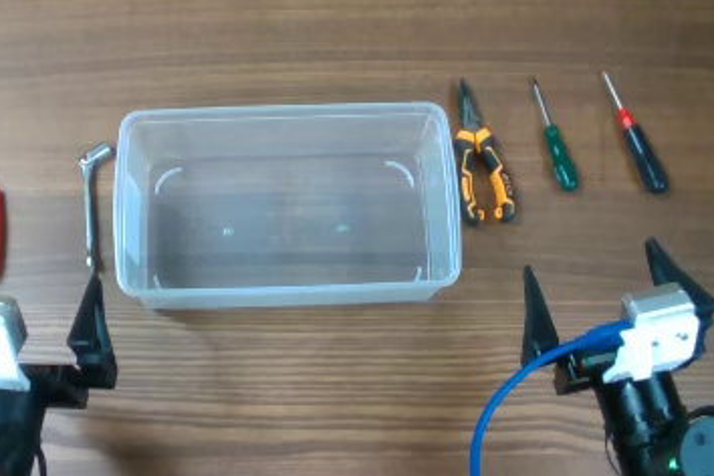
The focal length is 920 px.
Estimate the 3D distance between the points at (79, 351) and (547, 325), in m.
0.35
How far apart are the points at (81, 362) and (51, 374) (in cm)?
3.0
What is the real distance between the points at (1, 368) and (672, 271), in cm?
51.7
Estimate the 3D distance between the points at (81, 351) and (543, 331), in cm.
34.9
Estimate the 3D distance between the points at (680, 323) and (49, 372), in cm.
48.4
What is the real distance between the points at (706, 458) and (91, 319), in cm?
43.8
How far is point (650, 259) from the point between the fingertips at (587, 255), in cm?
5.0
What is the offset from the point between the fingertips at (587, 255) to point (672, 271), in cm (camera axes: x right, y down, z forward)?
5.4, 1.2, -3.3
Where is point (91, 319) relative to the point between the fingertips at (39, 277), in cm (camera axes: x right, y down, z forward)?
5.4, 3.0, -5.3
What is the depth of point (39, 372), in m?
0.68
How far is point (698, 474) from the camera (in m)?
0.58
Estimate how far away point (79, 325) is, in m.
0.70
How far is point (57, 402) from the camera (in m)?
0.72
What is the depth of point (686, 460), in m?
0.58
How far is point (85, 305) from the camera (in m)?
0.71
